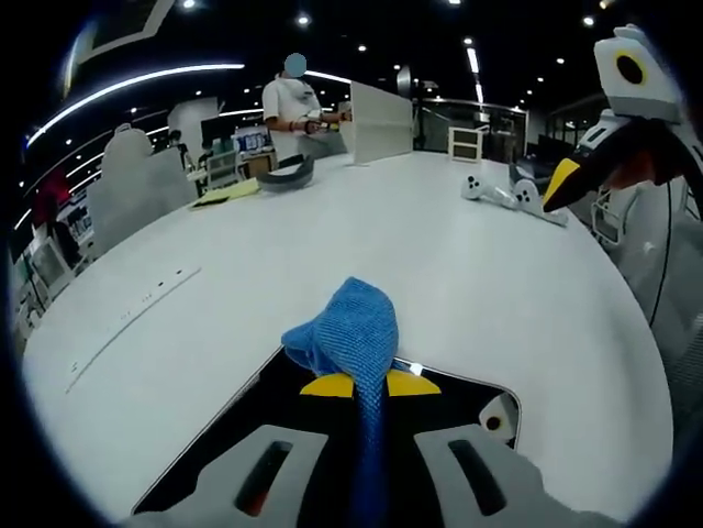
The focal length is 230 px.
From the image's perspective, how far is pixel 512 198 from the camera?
1.248 ft

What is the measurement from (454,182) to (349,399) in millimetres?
647

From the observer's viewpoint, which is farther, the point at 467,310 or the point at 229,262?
the point at 229,262

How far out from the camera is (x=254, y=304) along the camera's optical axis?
197mm

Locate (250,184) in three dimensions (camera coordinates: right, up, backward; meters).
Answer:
(-0.424, 0.315, -0.746)

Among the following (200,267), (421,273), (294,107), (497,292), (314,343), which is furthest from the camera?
(294,107)

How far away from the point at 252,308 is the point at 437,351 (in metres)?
0.161

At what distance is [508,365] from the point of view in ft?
0.422

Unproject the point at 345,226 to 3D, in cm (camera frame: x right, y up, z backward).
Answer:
(-2.9, 6.4, -33.7)

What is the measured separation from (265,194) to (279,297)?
485mm

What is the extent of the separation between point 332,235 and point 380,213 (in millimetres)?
105

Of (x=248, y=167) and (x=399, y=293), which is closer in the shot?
(x=399, y=293)

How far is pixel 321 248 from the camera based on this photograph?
28.1cm

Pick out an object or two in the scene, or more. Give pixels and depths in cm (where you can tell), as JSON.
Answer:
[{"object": "cloth", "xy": [349, 336], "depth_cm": 11.3}, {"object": "mirror", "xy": [461, 398]}]

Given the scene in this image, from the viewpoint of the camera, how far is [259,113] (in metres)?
4.567

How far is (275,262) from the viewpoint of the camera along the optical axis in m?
0.259

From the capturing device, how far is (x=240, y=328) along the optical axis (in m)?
0.171

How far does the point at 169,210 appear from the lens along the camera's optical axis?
0.629 meters
